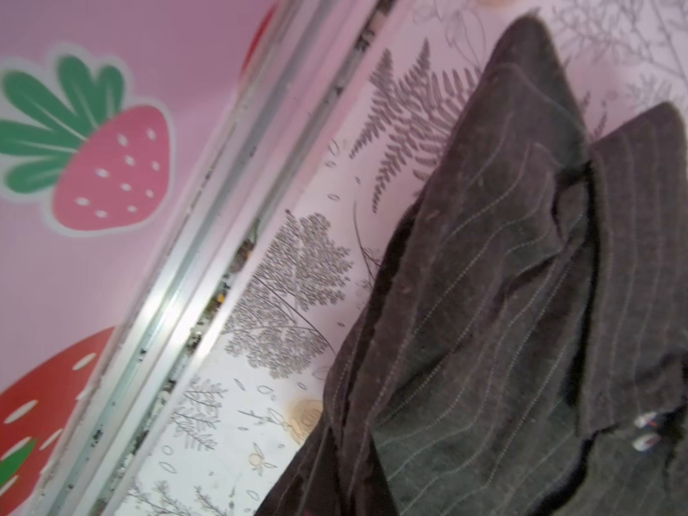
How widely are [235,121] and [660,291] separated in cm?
21.7

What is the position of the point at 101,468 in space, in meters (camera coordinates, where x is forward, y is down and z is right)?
(0.200, 0.139, -0.171)

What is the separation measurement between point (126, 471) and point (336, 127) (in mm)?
245

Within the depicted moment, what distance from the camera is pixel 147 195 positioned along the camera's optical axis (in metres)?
0.17

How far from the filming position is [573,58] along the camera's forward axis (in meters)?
0.14

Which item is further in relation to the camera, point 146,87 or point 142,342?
point 142,342

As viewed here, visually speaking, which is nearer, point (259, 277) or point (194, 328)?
point (259, 277)

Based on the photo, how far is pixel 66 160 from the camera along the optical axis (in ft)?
0.39

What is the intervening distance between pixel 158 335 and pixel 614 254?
25.9cm

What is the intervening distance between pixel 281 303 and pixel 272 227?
0.04 meters

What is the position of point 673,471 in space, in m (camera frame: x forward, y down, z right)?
(0.140, 0.102, 0.169)

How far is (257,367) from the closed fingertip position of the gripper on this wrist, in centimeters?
8.5

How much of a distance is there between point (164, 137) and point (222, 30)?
0.06 m

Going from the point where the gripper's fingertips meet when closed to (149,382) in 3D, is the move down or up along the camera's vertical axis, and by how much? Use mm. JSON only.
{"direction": "down", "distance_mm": 22}

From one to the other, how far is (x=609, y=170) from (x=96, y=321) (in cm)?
29.0

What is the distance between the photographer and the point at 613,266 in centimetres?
12.0

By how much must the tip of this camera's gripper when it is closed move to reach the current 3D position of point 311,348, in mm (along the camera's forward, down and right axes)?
(65, -8, -19)

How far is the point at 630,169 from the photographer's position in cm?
12.9

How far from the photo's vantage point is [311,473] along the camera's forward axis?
0.07 m

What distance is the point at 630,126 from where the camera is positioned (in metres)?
0.13

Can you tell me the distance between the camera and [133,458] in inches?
7.57

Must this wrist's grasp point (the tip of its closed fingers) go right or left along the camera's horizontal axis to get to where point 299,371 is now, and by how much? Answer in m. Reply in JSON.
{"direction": "left", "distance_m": 0.025}

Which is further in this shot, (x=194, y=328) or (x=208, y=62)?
(x=194, y=328)

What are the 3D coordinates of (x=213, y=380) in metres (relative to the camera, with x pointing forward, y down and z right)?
(0.164, 0.066, -0.075)

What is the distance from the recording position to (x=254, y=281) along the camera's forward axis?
155mm
